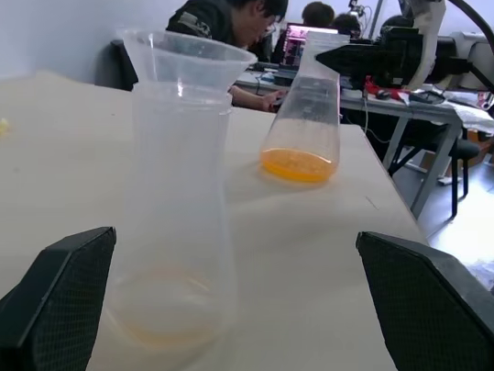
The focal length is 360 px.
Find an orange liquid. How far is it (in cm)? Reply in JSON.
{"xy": [291, 164], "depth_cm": 41.4}
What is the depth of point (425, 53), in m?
0.333
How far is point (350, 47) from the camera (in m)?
0.361
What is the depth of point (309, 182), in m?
0.416
